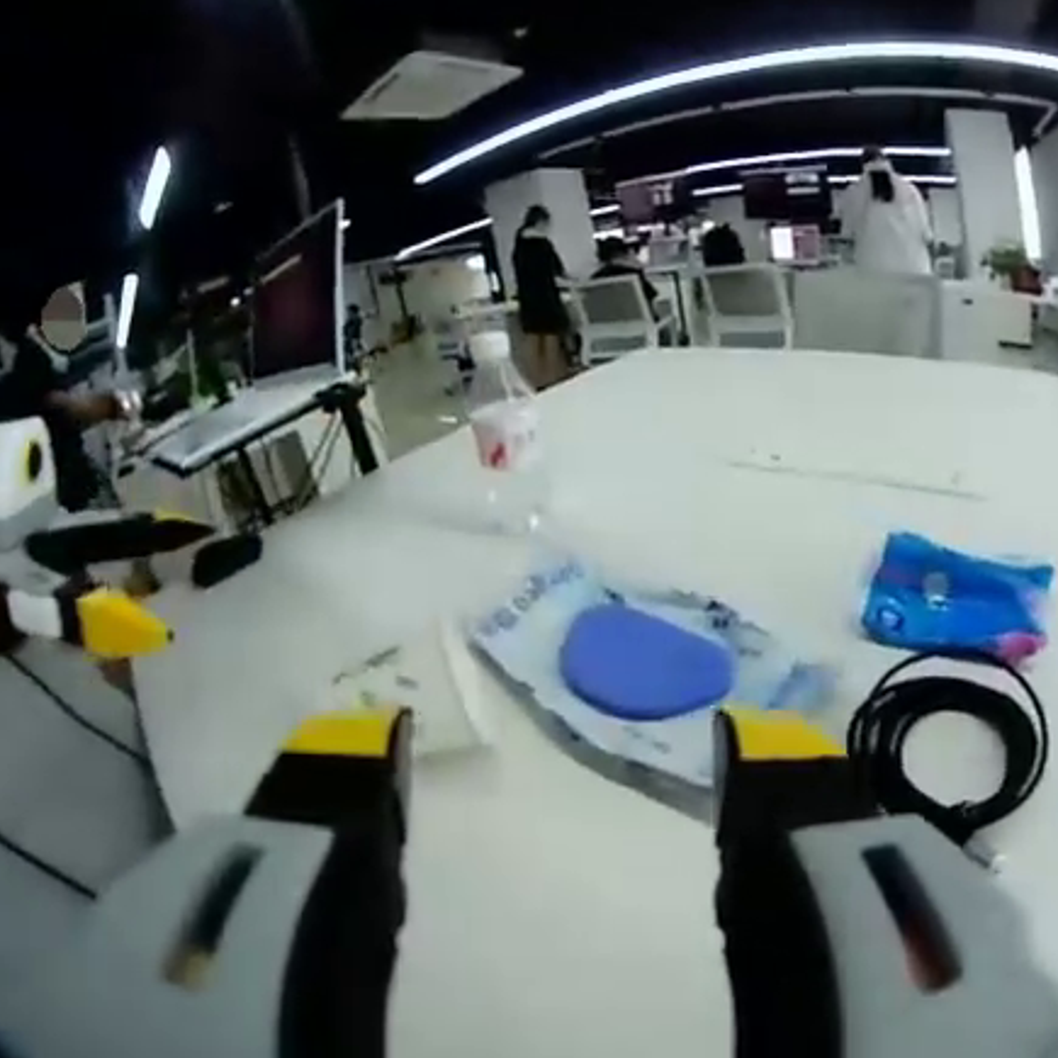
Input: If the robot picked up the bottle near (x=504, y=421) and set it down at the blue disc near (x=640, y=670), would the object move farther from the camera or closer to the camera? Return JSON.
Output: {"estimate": "closer"}
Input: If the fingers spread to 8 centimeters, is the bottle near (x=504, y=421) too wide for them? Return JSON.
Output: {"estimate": false}
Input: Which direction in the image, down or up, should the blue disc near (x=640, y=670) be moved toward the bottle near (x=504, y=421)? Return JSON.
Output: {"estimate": "up"}
